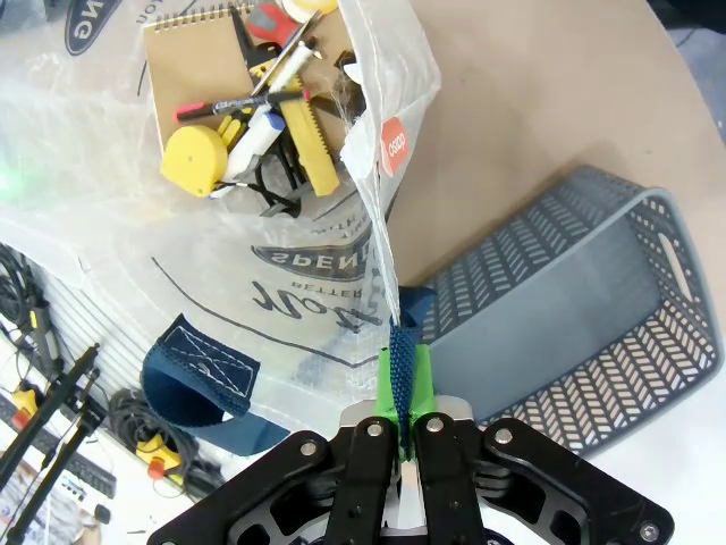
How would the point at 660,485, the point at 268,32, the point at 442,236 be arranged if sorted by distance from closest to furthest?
1. the point at 268,32
2. the point at 442,236
3. the point at 660,485

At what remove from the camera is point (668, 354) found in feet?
1.140

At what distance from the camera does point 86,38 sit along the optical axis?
32.0 cm

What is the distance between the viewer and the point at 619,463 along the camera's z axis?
55.1cm

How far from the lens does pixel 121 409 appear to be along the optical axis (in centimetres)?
76.9

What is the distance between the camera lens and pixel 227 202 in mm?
353

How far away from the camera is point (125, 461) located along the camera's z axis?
32.06 inches

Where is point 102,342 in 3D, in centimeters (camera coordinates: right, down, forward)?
(-52.9, 12.6, 71.2)

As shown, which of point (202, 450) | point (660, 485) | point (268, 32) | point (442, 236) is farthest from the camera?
point (202, 450)

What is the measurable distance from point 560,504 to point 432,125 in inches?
13.17

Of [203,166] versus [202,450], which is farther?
[202,450]

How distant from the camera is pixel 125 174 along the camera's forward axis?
377 mm

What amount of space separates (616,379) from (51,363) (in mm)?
1035

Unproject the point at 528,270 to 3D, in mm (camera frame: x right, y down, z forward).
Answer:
(113, -6, 269)

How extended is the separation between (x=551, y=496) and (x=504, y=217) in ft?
1.106

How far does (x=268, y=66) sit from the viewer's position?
30.2cm

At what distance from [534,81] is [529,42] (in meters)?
0.037

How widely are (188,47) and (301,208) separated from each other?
193 millimetres

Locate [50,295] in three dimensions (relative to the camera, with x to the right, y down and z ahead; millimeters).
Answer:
(-644, 33, 674)

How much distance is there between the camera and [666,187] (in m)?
0.348

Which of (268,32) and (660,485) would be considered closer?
(268,32)

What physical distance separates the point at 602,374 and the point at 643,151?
251mm

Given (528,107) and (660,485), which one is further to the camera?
(660,485)
